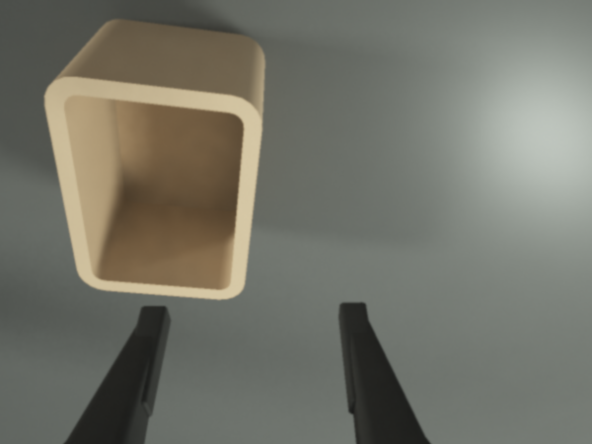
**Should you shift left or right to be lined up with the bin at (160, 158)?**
Left

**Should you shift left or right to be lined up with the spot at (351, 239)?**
Right

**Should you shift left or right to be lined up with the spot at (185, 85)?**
Left

